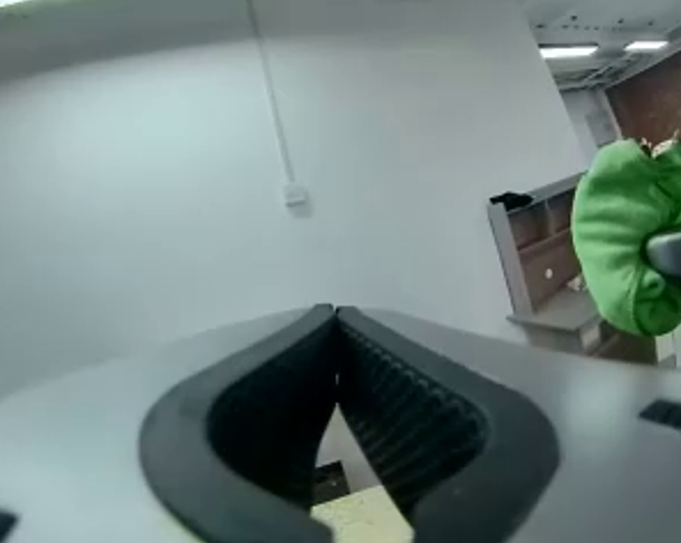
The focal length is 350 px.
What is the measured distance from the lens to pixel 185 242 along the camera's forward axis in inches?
55.58

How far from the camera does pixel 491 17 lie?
68.76 inches

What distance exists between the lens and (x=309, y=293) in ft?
5.116

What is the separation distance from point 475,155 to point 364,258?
83.2 cm

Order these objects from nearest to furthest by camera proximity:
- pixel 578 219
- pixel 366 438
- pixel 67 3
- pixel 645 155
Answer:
pixel 366 438, pixel 645 155, pixel 578 219, pixel 67 3

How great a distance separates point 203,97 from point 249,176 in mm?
431

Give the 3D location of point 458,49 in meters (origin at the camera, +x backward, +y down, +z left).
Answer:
(-1.682, -1.242, -0.726)

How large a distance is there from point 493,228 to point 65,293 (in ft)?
6.711

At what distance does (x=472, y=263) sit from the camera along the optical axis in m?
1.771

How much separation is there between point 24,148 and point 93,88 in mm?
433

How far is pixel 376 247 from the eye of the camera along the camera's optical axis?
1621 millimetres

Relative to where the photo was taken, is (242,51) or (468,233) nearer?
(242,51)

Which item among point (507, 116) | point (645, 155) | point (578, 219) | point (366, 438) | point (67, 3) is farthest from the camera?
point (507, 116)

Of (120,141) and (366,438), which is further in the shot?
(120,141)

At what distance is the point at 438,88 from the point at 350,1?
0.707m

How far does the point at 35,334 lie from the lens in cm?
128.8

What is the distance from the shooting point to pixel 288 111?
4.819 ft

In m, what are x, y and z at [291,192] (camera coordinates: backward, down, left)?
(-1.471, -0.334, 0.214)

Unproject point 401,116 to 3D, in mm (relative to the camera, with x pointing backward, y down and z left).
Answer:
(-1610, -761, -318)

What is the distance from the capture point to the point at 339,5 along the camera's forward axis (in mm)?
1487

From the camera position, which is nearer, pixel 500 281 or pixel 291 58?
pixel 291 58

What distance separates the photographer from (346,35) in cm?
150.8

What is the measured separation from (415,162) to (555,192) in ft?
2.785
